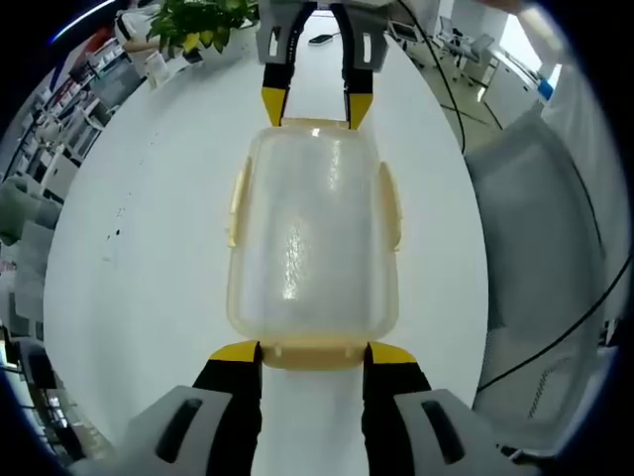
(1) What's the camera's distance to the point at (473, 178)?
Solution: About 25.6 cm.
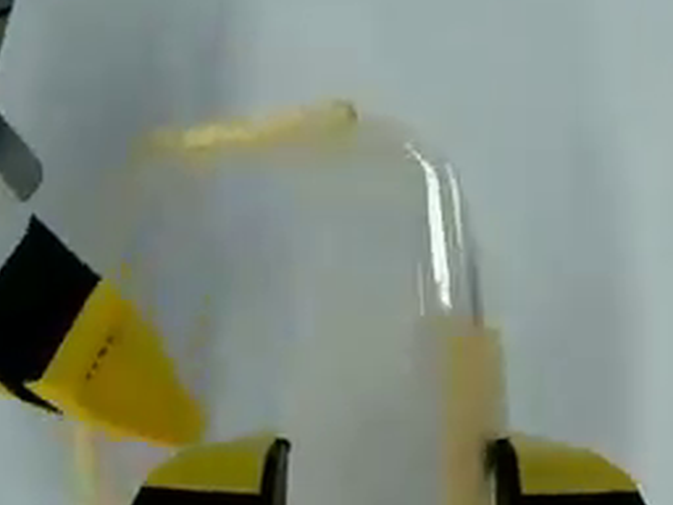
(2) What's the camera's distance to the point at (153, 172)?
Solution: About 24.3 cm.
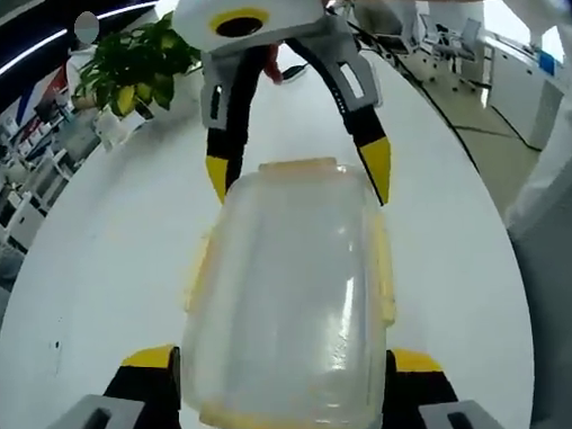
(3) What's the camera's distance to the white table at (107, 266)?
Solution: About 28.1 cm.
